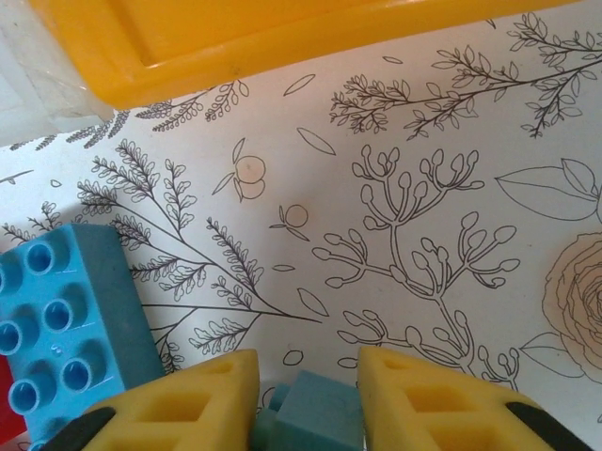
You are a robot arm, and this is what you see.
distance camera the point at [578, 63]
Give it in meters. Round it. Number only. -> 0.10
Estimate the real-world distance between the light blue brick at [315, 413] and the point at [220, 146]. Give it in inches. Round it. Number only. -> 3
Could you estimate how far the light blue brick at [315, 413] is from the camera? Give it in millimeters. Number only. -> 80
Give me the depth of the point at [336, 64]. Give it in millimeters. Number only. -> 110
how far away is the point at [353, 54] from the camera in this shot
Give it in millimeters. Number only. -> 110
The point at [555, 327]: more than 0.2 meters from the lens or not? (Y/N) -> N.
